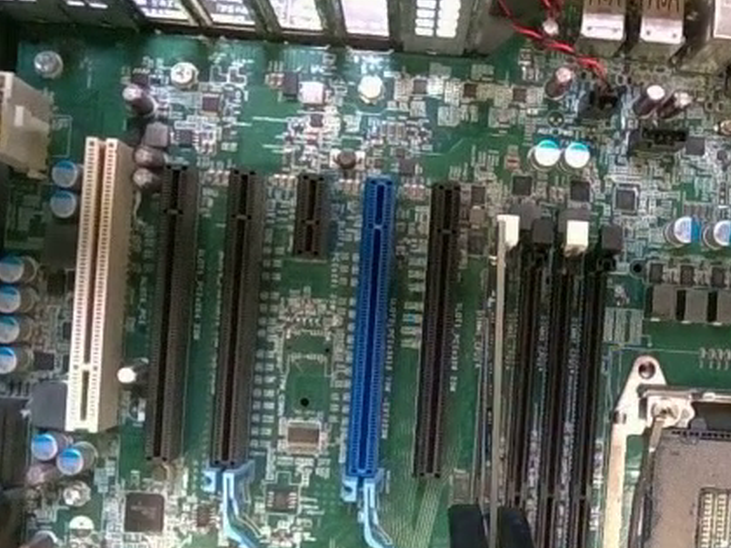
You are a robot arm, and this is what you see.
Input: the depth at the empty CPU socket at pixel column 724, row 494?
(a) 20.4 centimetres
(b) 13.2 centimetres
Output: (a) 20.4 centimetres
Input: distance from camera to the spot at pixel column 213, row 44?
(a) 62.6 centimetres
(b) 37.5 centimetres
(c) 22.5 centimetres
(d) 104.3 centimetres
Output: (c) 22.5 centimetres
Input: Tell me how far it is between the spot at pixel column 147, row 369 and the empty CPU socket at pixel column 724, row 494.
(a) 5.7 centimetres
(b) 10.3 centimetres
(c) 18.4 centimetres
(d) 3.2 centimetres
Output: (c) 18.4 centimetres
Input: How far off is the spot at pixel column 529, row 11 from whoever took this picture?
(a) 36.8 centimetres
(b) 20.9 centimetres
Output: (b) 20.9 centimetres
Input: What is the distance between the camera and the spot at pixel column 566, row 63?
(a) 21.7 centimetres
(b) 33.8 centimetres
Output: (a) 21.7 centimetres
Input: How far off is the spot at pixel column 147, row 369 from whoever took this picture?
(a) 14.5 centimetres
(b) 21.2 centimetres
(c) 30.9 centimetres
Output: (b) 21.2 centimetres
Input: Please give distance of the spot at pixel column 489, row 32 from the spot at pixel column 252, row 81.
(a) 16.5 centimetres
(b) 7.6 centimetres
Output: (b) 7.6 centimetres
